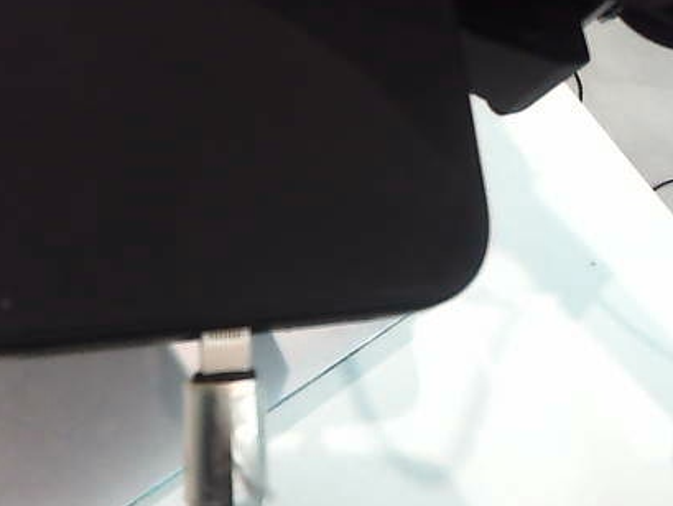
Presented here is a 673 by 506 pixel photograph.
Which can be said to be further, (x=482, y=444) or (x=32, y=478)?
(x=482, y=444)

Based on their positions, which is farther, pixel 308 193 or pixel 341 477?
pixel 341 477

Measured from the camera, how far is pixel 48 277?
3.21 inches

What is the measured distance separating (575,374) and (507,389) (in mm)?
40

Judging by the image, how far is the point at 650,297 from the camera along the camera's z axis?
1.260ft

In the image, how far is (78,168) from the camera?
85mm

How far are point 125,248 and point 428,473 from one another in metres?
0.21

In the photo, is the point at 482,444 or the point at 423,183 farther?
the point at 482,444

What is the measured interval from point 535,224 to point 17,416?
0.847 feet

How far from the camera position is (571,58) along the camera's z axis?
135 mm

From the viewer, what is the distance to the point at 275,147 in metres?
0.09

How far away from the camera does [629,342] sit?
0.36 meters

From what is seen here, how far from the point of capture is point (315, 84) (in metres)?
0.10

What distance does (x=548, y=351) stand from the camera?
0.33 metres

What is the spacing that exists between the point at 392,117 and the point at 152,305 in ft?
0.13

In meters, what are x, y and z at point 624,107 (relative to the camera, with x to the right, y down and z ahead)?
(0.675, -0.340, 1.809)

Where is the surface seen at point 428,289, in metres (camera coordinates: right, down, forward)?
(0.012, 0.005, 0.099)

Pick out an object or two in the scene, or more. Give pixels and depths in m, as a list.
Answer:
- phone (168, 94): 0.090 m
